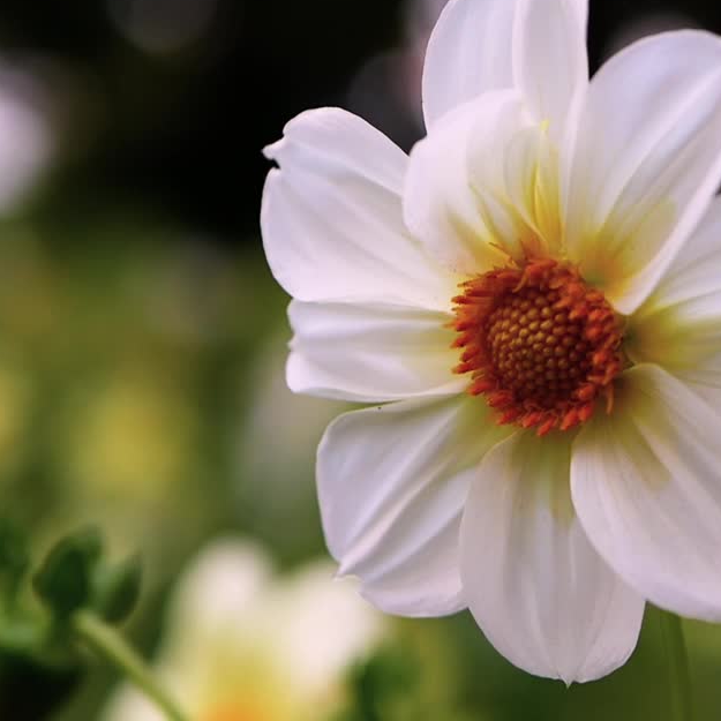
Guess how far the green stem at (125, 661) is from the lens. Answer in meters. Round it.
Depth: 0.24 m.
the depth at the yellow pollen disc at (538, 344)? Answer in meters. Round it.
Around 0.23 m.
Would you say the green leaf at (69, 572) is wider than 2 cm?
no
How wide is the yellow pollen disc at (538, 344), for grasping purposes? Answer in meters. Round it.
0.02 m, roughly.
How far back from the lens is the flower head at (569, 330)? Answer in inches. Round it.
That's 9 in.
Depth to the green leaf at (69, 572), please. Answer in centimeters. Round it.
It's about 24 cm away.
